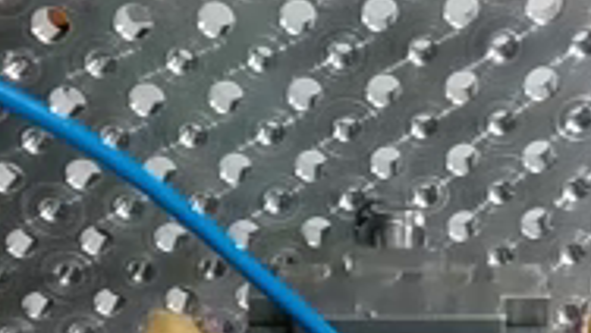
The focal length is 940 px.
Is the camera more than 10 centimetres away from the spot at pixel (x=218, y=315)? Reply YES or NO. YES
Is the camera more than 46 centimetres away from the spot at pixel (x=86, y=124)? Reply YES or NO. NO
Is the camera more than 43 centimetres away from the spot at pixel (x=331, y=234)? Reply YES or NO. NO
